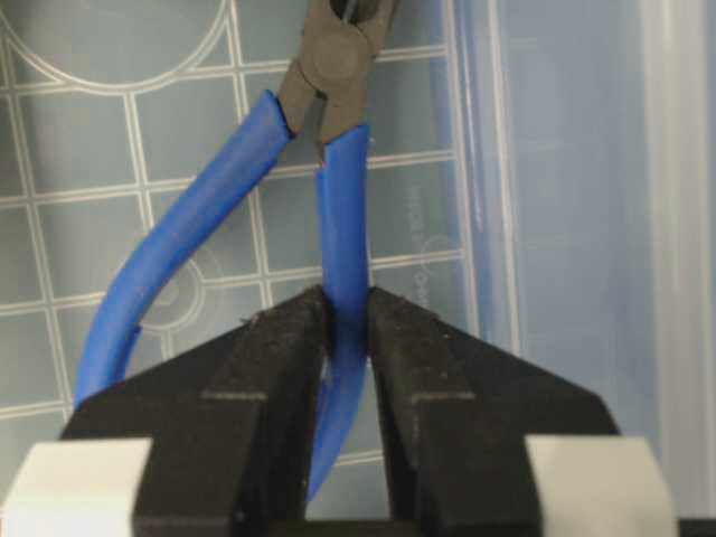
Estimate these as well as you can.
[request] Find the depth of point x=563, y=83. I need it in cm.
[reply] Its depth is about 17.4 centimetres.
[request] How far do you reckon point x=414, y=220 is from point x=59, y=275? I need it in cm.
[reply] ~8.6 centimetres
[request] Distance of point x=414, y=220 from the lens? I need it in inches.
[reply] 7.0 inches.
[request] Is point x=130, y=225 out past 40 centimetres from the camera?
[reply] No
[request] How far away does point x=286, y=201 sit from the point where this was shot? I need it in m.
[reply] Estimated at 0.174 metres.
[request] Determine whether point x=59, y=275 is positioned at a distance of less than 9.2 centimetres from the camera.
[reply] No
